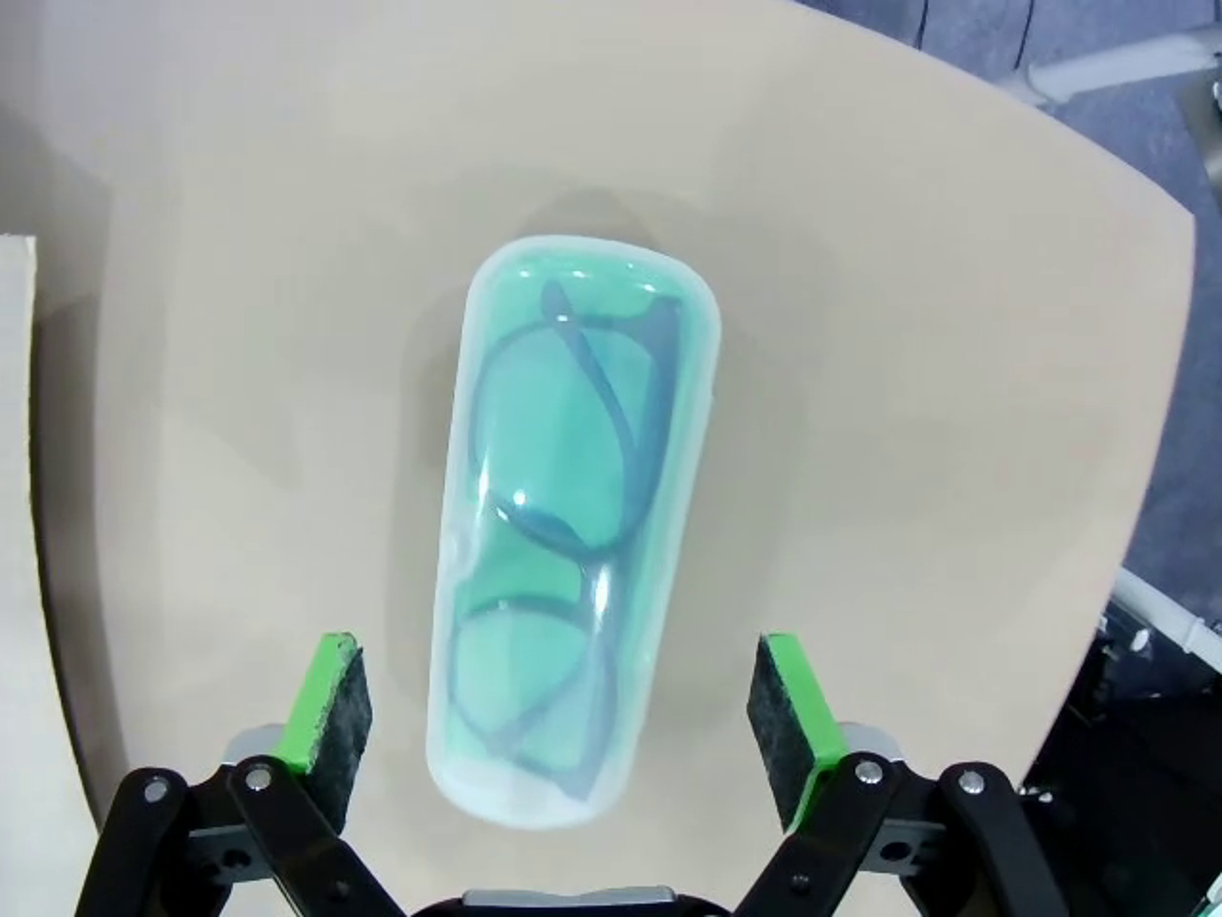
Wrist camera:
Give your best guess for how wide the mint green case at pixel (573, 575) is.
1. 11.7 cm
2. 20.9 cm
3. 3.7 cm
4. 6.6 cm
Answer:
4. 6.6 cm
